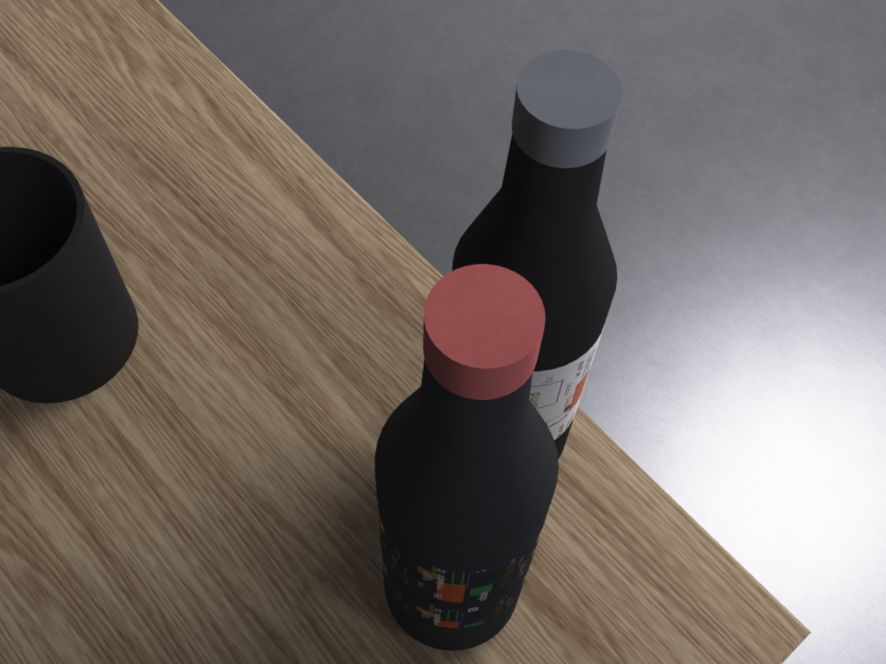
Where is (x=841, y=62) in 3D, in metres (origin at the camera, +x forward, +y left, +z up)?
(1.612, -0.630, 0.427)

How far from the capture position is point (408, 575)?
0.362 metres

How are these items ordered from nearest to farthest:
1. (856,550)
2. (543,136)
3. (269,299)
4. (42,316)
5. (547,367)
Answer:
(543,136) < (547,367) < (42,316) < (269,299) < (856,550)

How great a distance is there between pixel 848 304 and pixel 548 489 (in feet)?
3.896

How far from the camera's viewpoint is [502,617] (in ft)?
1.369

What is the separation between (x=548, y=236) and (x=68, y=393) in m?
0.272

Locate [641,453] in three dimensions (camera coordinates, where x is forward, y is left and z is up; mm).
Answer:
(1268, -248, -151)

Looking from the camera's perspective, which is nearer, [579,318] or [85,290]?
[579,318]

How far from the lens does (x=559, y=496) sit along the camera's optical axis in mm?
472

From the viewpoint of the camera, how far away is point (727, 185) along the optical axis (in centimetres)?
148.2

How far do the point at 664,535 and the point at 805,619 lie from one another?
809 mm

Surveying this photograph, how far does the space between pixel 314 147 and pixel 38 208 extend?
3.424 ft

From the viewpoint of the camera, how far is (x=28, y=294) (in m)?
0.413

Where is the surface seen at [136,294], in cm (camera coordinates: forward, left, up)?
(52.0, 15.7, 1.9)

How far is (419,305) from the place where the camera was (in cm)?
52.2

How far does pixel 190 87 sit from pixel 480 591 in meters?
0.366

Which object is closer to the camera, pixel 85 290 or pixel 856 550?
pixel 85 290

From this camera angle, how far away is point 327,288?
525 millimetres

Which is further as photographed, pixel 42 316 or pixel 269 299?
pixel 269 299

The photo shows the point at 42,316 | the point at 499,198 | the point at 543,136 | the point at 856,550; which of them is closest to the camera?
the point at 543,136

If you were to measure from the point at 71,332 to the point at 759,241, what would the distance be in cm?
116.6

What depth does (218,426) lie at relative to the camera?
48.5cm

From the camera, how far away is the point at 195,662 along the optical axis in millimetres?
431
